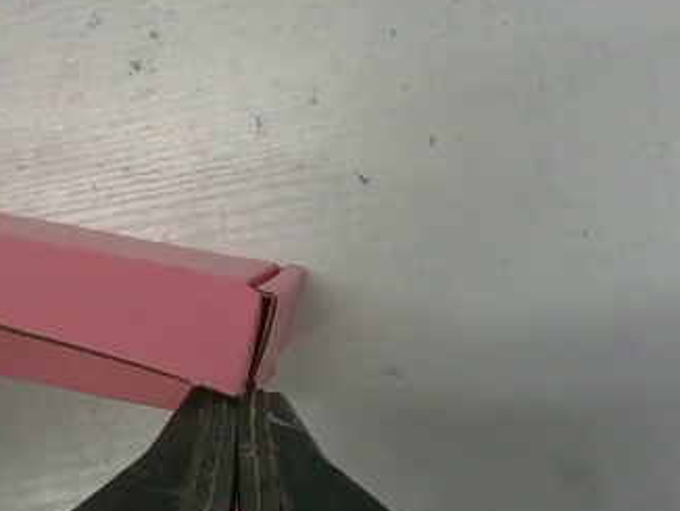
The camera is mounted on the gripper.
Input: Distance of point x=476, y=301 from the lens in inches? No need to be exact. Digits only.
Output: 9
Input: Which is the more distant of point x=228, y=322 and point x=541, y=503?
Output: point x=541, y=503
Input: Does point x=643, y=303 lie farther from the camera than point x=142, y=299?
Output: Yep
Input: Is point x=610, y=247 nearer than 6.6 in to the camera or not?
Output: Nope
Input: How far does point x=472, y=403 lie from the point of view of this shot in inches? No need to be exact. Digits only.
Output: 9
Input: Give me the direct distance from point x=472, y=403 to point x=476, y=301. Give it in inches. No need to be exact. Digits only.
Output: 1
